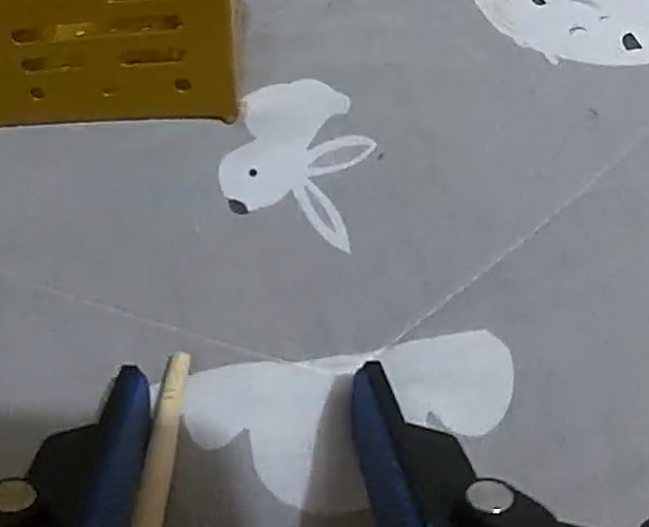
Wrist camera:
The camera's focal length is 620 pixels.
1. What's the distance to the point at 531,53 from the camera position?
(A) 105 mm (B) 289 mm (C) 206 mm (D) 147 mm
(C)
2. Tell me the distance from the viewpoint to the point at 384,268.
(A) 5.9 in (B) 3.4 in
(A)
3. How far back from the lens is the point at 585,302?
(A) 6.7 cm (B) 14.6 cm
(B)
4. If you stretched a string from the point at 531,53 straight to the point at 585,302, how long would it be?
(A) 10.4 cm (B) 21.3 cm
(A)
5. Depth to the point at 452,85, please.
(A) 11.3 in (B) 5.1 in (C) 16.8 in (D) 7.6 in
(D)
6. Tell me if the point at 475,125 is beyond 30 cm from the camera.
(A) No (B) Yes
(A)
